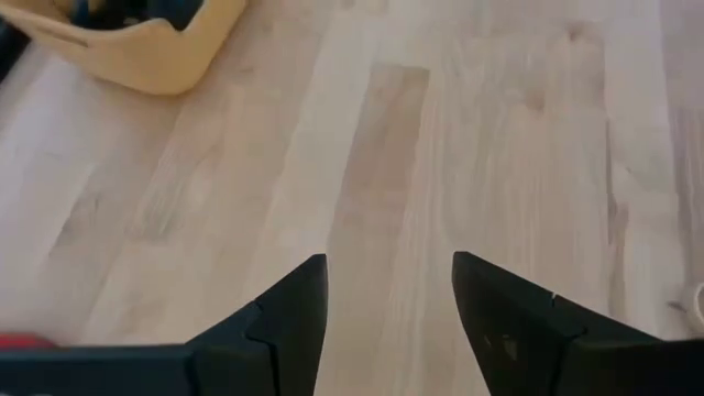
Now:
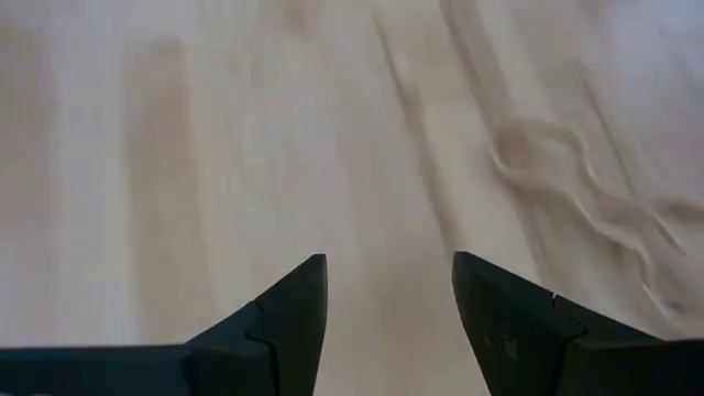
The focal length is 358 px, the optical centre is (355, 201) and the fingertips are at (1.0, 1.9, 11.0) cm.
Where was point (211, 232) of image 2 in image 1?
[404, 249]
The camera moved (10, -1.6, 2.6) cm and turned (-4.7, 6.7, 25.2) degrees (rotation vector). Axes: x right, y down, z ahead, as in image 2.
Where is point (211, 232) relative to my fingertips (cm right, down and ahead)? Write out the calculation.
Match in image 1: (404, 249)
Lens distortion: small
Corrected for the turn = (404, 249) rotated by (4.7, -6.7, -25.2) degrees = (372, 204)
Shift in x = 372 - 211 = 161 px
Pixels from centre = 372 - 355 = 17 px
Depth = (focal length * move right - pixels from centre * move ahead) / shift = (358 * 10 - 17 * 2.6) / 161 = (3580 - 44.2) / 161 = 3535.8 / 161 = 22.0 cm
Right of the camera = (x - centre x) * depth / focal length = (211 - 355) * 22.0 / 358 = -8.8 cm
Down from the camera = (y - centre y) * depth / focal length = (232 - 201) * 22.0 / 358 = 1.9 cm
Offset = (right, down, depth) - fingertips = (-8.8, 1.9, 22.0) - (1.0, 1.9, 11.0) = (-9.8, 0.0, 11.0) cm
Would closing now pinch that exact spot? no
